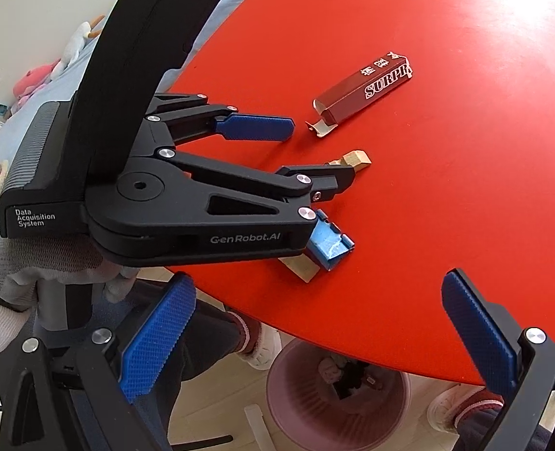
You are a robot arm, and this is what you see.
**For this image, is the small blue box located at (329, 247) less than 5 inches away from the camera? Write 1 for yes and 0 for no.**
0

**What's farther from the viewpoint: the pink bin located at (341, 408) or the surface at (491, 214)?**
The pink bin located at (341, 408)

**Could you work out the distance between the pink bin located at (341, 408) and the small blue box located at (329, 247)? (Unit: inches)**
Around 19.9 inches

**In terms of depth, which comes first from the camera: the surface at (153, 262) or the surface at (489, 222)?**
The surface at (153, 262)

